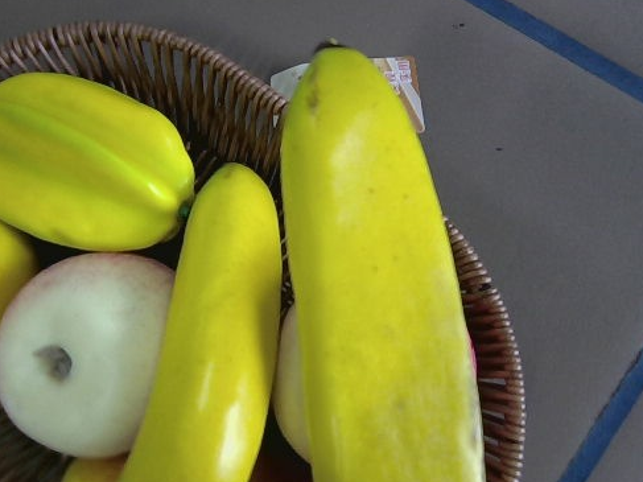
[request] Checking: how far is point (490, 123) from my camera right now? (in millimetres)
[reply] The camera is 294 millimetres from point (490, 123).
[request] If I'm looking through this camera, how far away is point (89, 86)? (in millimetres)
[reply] Roughly 264 millimetres from the viewpoint.
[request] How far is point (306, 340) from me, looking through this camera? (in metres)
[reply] Maybe 0.125 metres.
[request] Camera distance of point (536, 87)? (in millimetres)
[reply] I'd estimate 293 millimetres.
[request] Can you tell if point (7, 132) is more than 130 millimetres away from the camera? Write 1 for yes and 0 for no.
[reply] 1
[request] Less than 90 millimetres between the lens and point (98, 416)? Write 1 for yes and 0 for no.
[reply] 0
